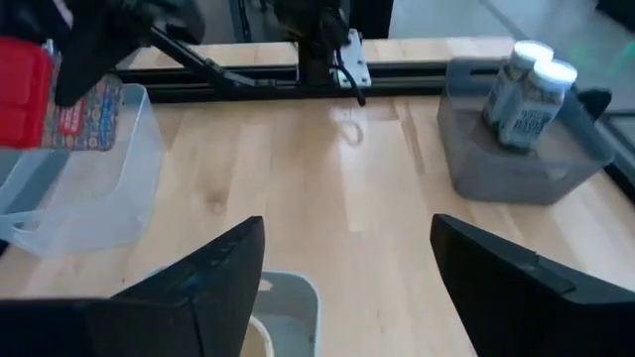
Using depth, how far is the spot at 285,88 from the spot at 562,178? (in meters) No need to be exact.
The spot at 562,178 lies at a distance from the spot at 285,88 of about 0.39 m.
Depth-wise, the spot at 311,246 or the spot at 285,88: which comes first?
Between the spot at 285,88 and the spot at 311,246, the nearer to the camera turns out to be the spot at 311,246.
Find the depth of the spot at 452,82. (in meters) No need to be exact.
Along the camera's viewing axis, the spot at 452,82 is 0.47 m out.
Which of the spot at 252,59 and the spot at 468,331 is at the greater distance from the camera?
Given the spot at 252,59 and the spot at 468,331, the farther one from the lens is the spot at 252,59.
